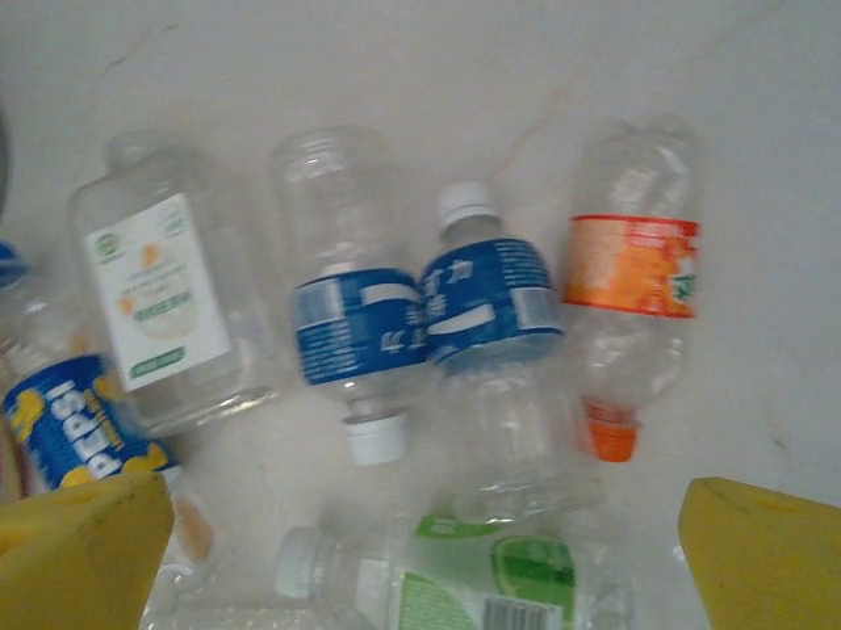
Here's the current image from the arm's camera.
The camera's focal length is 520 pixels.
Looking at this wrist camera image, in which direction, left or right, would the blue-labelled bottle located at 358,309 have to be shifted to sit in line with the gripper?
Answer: right
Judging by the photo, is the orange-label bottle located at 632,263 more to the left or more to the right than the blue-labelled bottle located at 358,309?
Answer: right
